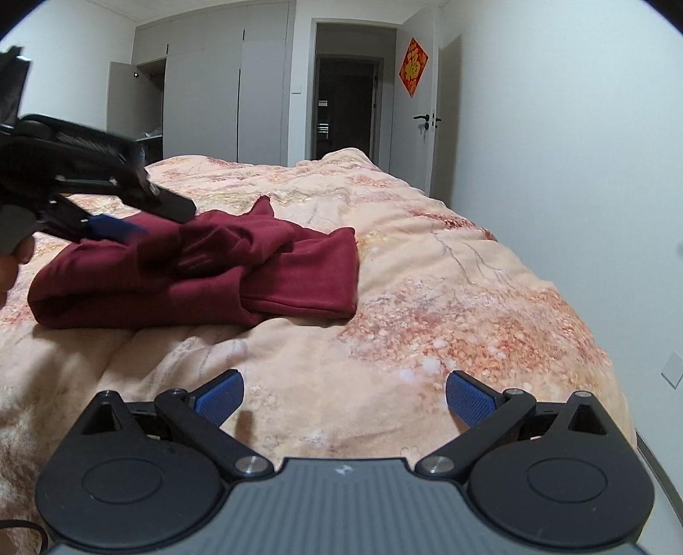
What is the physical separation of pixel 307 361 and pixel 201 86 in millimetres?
3196

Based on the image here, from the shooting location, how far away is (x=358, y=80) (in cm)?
367.0

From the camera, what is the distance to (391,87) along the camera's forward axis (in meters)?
3.394

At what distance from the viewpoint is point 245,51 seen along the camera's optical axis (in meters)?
2.186

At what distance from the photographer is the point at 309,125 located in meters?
2.602

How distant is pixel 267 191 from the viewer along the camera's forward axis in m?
0.693

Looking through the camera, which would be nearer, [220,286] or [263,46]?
[220,286]

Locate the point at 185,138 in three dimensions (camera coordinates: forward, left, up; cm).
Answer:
(248.3, 151.7, 150.7)

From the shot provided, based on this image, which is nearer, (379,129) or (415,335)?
(415,335)

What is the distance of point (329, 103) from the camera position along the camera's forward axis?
3769 mm

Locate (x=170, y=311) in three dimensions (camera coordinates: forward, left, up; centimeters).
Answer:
(19.1, 11.7, -1.1)

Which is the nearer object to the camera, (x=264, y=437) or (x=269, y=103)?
(x=264, y=437)

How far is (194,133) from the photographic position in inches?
97.35

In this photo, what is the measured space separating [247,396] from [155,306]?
0.100 metres

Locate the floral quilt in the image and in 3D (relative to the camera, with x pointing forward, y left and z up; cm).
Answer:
(427, 273), at (27.6, -7.4, 2.0)

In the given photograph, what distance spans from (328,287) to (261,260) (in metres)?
0.057

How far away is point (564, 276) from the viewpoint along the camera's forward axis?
1257 mm

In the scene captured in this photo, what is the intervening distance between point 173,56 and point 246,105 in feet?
3.395
